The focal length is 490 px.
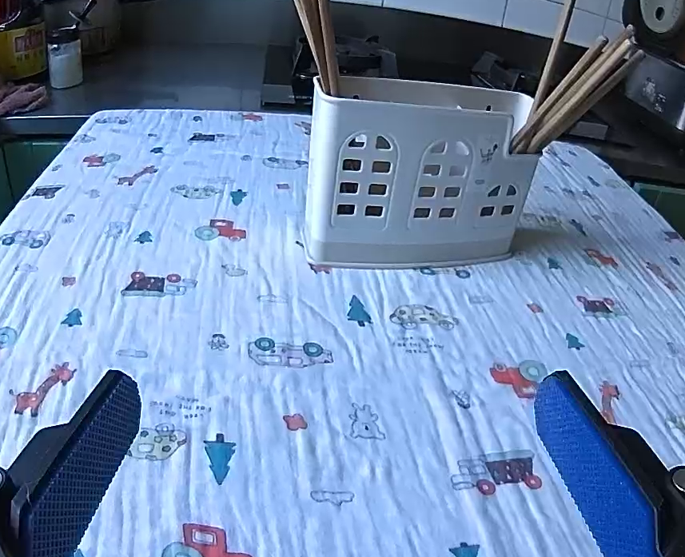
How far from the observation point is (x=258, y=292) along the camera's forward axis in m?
0.374

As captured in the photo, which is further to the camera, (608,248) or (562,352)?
(608,248)

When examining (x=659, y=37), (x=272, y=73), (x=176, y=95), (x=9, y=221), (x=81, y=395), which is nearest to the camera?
(x=81, y=395)

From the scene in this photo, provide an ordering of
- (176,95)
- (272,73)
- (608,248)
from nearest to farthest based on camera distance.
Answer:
(608,248) → (176,95) → (272,73)

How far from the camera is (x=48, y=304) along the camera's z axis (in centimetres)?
32.9

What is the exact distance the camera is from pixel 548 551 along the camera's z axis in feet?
0.741

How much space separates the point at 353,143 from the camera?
34.7cm

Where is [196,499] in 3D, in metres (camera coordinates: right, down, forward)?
(-0.076, 0.119, 0.235)

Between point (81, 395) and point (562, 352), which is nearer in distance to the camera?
point (81, 395)

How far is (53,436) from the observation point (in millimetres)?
81

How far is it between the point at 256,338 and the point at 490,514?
0.627ft

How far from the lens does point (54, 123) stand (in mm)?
647

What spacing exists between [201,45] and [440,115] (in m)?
0.915

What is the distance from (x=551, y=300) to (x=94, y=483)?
39.5 centimetres

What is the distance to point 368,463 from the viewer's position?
26.9 centimetres

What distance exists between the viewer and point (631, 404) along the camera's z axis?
314mm

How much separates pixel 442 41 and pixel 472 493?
1139 millimetres

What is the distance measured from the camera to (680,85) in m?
0.858

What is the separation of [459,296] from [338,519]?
0.216 metres

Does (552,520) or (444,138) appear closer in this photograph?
(552,520)

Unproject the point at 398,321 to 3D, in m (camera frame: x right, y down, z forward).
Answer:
(0.042, 0.032, 0.367)

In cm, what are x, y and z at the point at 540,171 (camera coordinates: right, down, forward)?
(27.5, -14.4, 63.3)

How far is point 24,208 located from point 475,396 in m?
0.448
